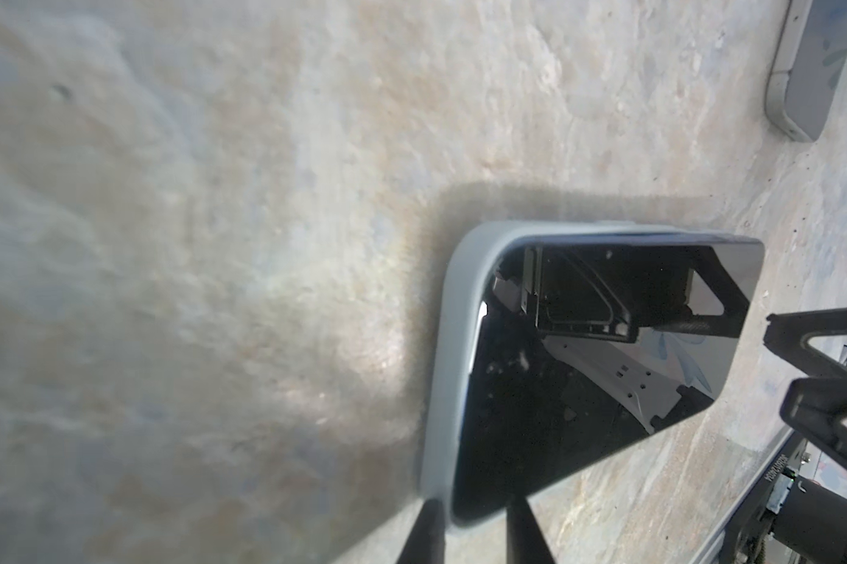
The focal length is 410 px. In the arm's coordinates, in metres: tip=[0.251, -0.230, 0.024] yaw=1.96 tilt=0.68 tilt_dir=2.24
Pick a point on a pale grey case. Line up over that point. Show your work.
Pale grey case: pixel (438, 384)
Where the gripper would land: (461, 510)
Offset right in the picture ~ -0.001 m
Offset up in the picture ~ 0.029 m
Picture right, in the arm's axes = (cos(yaw), sin(yaw)) = (cos(1.96), sin(1.96)) = (-0.379, 0.925)
Picture up, in the arm's axes = (-sin(yaw), cos(yaw)) = (-0.925, -0.379)
Move = offset right * picture right + offset up * picture up = -0.001 * (-0.379, 0.925) + 0.029 * (-0.925, -0.379) = (-0.026, -0.012) m
New position = tip + move = (0.251, -0.230) + (-0.026, -0.012) = (0.225, -0.242) m
Distance to move = sqrt((-0.026)**2 + (-0.012)**2) = 0.029 m
Lined up to begin with (within 0.02 m)? 0.029 >= 0.02, so no
